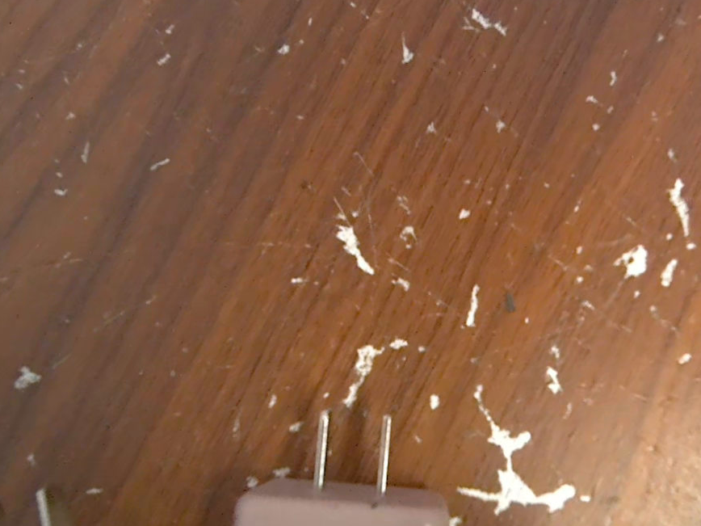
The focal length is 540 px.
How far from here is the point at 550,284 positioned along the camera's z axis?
12.7 cm

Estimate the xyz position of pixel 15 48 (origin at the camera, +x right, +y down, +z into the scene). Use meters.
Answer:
(-0.078, -0.047, 0.156)

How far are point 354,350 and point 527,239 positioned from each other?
0.049 m

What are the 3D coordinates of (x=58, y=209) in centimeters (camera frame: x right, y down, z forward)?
(-6.6, -1.0, 14.5)

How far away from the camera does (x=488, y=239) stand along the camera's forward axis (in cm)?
13.2

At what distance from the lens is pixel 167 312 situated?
0.136 m

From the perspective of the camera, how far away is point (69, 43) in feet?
0.508

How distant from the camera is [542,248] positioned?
0.130m

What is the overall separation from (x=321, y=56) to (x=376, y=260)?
0.051m

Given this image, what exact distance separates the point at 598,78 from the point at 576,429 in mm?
85

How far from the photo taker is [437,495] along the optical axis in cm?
10.9

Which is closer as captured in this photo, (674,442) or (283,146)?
(674,442)

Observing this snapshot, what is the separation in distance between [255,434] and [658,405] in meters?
0.096

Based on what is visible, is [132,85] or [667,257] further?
[132,85]

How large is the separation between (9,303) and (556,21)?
0.148 m

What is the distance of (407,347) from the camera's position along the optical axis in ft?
0.419

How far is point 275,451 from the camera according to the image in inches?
4.95

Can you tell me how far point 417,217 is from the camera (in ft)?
0.443

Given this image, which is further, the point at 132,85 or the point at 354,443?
the point at 132,85

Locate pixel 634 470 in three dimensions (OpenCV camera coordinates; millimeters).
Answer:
(67, 46, 115)

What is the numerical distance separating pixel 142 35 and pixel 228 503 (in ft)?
0.355
